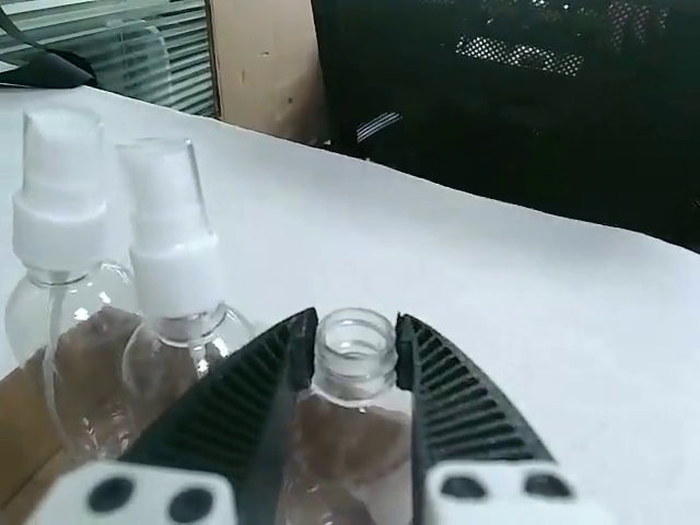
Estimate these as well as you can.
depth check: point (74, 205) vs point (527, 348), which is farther Of point (74, 205) and point (527, 348), the more distant from the viewpoint is point (527, 348).
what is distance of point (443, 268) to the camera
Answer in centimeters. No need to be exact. The distance between the lens and point (443, 268) is 36 centimetres.
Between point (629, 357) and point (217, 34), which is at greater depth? Comparing point (217, 34) and point (629, 357), the more distant object is point (217, 34).
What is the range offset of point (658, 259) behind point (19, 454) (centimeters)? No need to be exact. The depth gap between point (19, 454) and the farther point (658, 259) is 20 centimetres.
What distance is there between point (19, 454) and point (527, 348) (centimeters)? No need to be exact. The real-world distance between point (19, 454) and point (527, 348) is approximately 26 centimetres.
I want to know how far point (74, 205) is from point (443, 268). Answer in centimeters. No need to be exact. Between point (74, 205) and point (443, 268), the distance is 27 centimetres.
